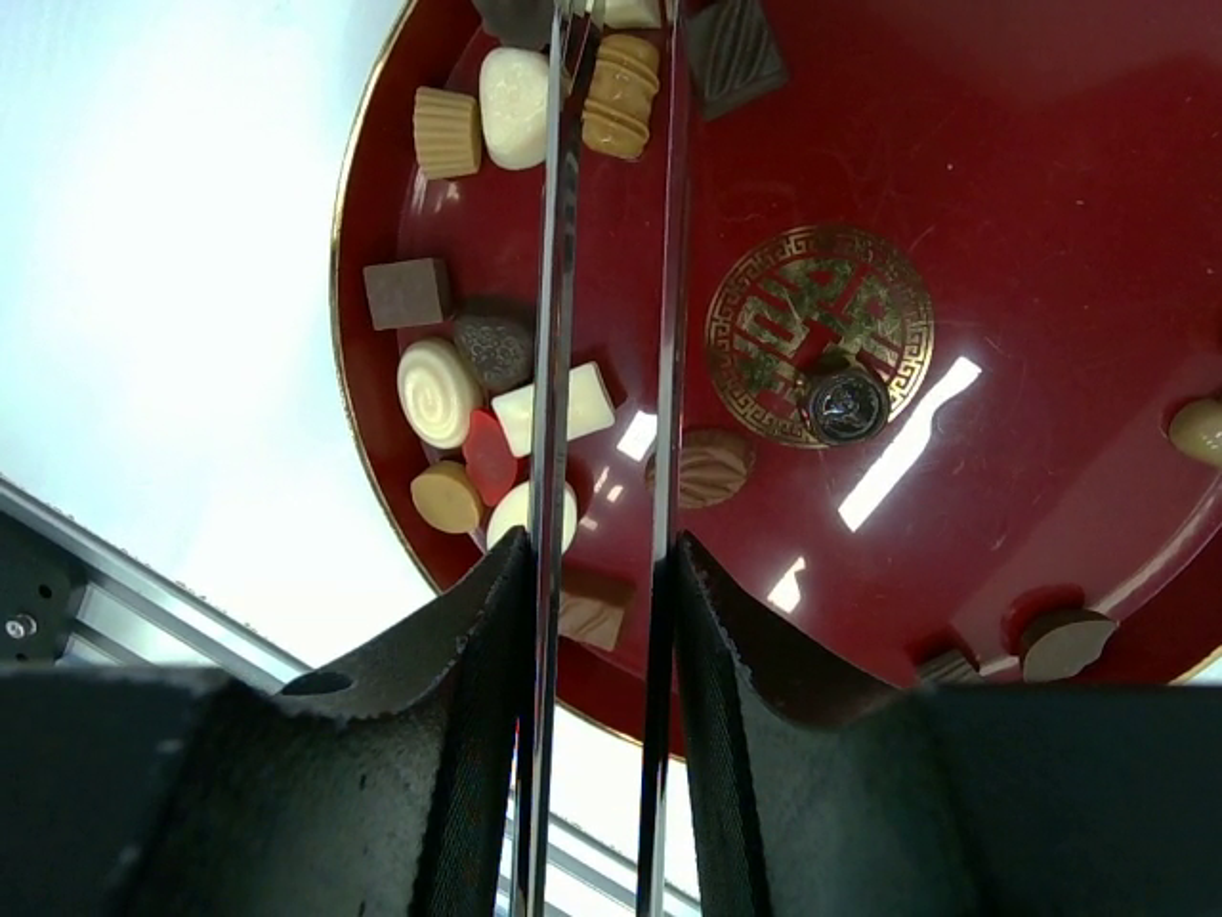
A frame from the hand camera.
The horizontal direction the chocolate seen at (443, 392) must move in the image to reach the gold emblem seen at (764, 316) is right.
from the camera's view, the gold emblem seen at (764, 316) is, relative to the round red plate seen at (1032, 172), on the left.
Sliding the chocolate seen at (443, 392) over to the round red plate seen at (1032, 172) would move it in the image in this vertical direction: up.
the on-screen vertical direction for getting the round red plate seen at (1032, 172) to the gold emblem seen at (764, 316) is down
